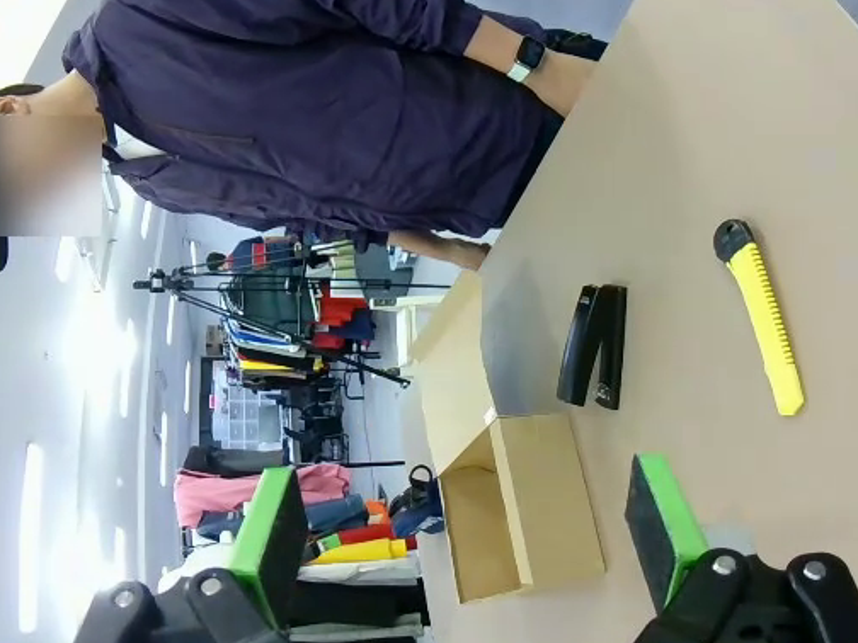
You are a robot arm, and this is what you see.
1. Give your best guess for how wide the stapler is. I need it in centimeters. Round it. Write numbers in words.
five centimetres
